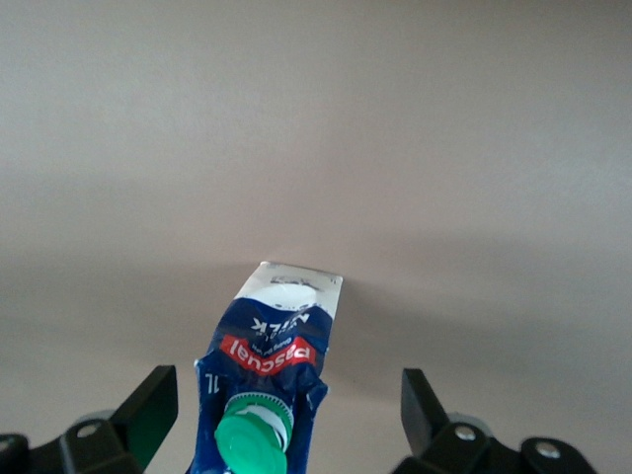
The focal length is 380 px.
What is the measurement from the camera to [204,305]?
0.360 m

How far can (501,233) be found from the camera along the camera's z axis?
0.327 metres

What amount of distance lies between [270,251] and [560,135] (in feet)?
0.859

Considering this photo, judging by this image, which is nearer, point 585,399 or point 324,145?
point 324,145

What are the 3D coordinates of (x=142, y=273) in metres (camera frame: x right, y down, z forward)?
(-0.166, 0.033, 0.358)

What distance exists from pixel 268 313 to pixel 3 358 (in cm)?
33.9

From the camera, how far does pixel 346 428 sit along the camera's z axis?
373 mm

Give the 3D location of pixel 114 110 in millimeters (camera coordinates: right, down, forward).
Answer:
(-179, -113, 332)

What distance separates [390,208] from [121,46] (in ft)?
0.877

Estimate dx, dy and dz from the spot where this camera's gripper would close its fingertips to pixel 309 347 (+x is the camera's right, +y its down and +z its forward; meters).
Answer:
(0.006, -0.004, 0.033)

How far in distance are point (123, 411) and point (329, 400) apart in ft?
0.923

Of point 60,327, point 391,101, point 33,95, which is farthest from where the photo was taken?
point 60,327

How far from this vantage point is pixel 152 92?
327 millimetres

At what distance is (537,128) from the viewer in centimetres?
31.0

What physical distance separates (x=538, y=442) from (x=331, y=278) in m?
0.237

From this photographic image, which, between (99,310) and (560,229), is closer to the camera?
(560,229)

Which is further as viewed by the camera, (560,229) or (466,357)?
(466,357)

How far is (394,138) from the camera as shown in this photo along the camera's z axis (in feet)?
1.047

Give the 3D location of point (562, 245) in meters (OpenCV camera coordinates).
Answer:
(0.209, 0.006, 0.325)

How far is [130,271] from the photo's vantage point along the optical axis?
35.9cm

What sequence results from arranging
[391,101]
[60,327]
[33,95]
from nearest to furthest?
[391,101], [33,95], [60,327]

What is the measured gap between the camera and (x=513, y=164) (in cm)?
31.6

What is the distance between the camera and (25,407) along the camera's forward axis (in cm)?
39.6

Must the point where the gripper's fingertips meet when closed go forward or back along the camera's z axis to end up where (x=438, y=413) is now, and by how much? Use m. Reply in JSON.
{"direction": "back", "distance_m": 0.048}

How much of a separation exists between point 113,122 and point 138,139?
27 millimetres

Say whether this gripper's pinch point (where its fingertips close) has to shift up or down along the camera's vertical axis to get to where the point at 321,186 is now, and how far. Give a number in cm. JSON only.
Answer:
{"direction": "up", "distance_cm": 10.5}

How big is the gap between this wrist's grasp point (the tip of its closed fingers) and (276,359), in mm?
26
